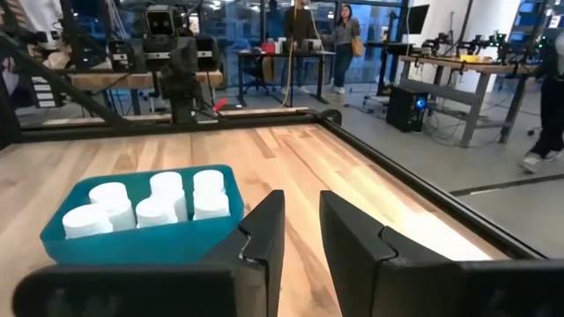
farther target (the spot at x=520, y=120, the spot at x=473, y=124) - the spot at x=520, y=120
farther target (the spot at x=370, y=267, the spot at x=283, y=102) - the spot at x=283, y=102
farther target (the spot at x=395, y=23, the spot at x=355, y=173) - the spot at x=395, y=23
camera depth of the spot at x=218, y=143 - 66 centimetres
